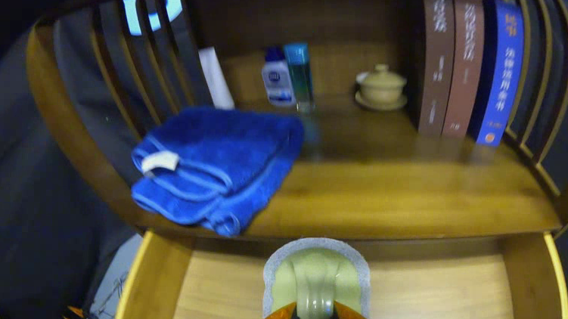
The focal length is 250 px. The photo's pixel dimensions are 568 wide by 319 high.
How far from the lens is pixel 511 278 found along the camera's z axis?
0.604 feet

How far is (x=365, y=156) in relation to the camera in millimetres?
290

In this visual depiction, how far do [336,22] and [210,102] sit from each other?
0.280 m

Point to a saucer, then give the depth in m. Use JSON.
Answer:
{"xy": [381, 107], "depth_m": 0.366}

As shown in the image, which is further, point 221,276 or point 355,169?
point 221,276

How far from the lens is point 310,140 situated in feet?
1.124

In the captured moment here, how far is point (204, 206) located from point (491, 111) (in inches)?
14.51

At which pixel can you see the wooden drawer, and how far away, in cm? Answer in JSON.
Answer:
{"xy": [448, 301], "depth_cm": 20.5}

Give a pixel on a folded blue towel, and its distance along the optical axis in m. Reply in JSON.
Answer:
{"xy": [214, 165], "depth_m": 0.241}

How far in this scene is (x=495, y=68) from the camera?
0.194 metres

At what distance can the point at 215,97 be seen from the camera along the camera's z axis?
0.430 m

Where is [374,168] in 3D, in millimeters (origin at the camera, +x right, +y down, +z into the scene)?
(101, 10, 268)

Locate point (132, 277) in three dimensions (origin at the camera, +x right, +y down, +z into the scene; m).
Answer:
(-0.190, 0.146, 0.223)

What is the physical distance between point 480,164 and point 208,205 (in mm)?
322

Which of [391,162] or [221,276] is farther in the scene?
[221,276]

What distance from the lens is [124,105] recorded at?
26.8 centimetres

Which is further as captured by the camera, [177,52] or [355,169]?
[177,52]

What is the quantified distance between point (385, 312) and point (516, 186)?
0.245 metres

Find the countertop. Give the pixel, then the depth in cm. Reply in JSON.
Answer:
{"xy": [403, 196], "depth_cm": 22.6}

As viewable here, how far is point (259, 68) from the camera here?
465 millimetres

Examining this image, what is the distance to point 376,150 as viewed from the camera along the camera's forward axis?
297mm
